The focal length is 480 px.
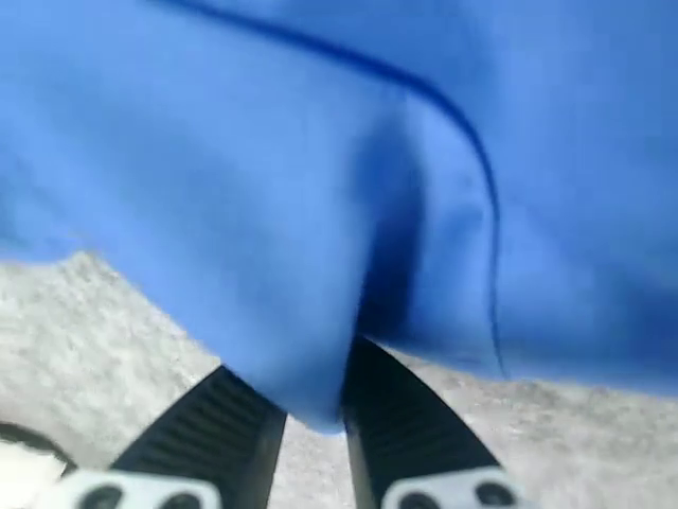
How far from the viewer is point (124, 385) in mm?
157

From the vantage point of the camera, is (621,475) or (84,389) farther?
(84,389)

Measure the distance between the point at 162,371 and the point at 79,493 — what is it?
0.075m

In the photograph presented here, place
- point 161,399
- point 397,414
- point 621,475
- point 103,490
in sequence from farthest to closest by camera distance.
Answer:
point 161,399 > point 621,475 > point 397,414 > point 103,490

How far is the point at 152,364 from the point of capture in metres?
0.145

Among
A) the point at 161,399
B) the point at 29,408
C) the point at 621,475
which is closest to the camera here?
the point at 621,475

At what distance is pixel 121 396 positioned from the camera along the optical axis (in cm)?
16.2

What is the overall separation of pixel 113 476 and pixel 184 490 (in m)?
0.011

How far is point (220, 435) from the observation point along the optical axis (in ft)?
0.296

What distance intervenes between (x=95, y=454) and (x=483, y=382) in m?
0.171

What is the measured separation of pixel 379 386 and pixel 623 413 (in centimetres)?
5.8

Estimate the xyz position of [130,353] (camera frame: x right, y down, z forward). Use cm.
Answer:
(-6.6, 2.9, 14.4)

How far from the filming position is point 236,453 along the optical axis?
87 millimetres

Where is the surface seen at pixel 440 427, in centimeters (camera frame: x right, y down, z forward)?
(1.7, 3.3, 9.2)

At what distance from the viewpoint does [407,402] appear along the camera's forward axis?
0.100 metres

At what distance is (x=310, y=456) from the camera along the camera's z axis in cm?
15.8

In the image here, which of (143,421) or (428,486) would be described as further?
(143,421)

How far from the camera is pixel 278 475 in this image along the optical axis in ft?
0.561

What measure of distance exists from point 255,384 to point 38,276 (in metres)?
0.068

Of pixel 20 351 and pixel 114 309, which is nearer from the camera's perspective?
pixel 114 309

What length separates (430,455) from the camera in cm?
8.5

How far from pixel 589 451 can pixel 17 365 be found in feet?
0.601

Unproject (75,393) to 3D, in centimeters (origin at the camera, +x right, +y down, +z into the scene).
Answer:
(-9.7, 4.9, 17.0)
